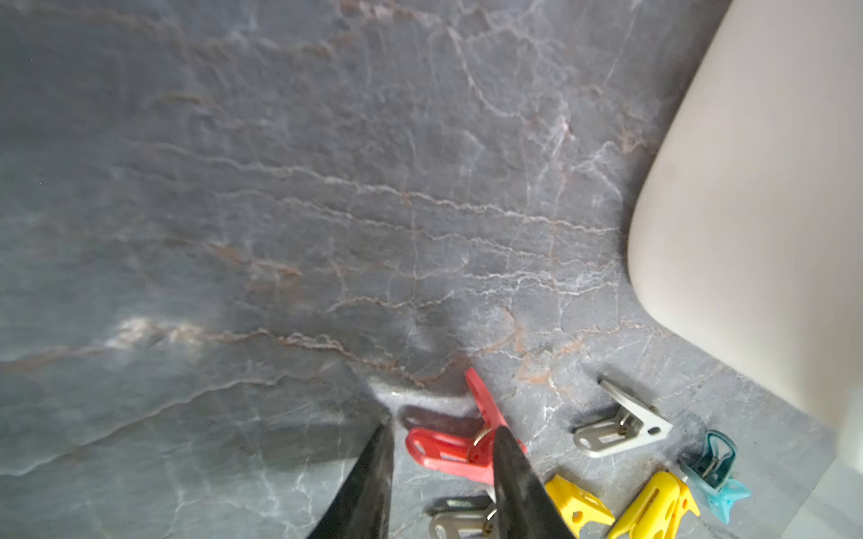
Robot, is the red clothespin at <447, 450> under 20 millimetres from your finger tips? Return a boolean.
True
